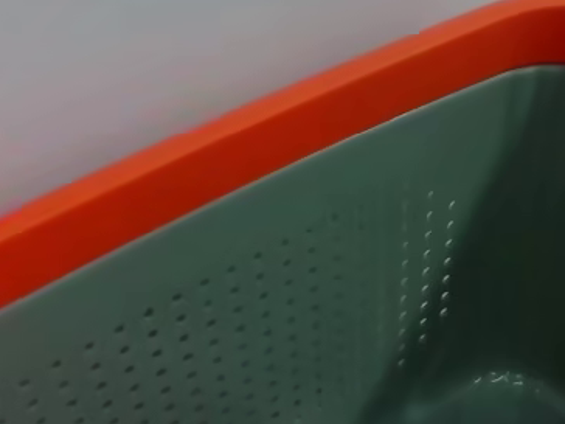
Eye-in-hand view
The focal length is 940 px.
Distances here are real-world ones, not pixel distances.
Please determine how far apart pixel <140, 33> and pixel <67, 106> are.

Taking depth into account, pixel <140, 33> and pixel <67, 106> are 1.1 inches apart.

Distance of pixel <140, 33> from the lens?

Pixel <140, 33> sits 10.2 inches from the camera.

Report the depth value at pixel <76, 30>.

The depth of pixel <76, 30> is 9.8 inches.

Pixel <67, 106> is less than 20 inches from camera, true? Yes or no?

yes

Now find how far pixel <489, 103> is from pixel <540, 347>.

The 3D distance between pixel <540, 347> and pixel <489, 103> comes to 5.2 inches.

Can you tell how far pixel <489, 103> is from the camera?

In camera coordinates, pixel <489, 103> has a depth of 12.5 inches.

